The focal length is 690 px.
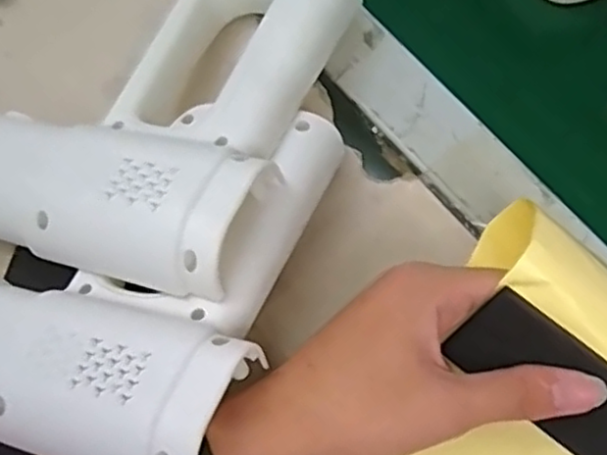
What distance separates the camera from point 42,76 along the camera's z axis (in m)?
0.42

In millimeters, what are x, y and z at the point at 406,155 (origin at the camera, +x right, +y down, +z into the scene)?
(54, -38, 367)

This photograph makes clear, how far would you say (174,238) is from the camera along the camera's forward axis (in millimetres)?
279

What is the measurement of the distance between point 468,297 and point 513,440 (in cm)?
7.3

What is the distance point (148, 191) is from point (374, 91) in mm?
141

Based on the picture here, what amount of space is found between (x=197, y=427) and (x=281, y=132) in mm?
140

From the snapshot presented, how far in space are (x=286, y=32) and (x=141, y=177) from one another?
102 mm

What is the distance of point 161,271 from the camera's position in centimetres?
28.7

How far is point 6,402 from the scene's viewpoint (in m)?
0.27

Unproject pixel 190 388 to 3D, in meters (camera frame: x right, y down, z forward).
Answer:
(-0.042, 0.060, 0.253)

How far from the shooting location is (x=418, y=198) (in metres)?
0.35

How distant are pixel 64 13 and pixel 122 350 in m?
0.24

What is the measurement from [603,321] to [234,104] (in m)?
0.18

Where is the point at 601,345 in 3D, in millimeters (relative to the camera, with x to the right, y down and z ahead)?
(121, 48, 281)

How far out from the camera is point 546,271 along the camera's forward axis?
0.934 ft

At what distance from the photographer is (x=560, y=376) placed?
27.5 centimetres

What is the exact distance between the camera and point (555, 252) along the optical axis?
0.29m

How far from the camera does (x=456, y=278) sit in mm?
278
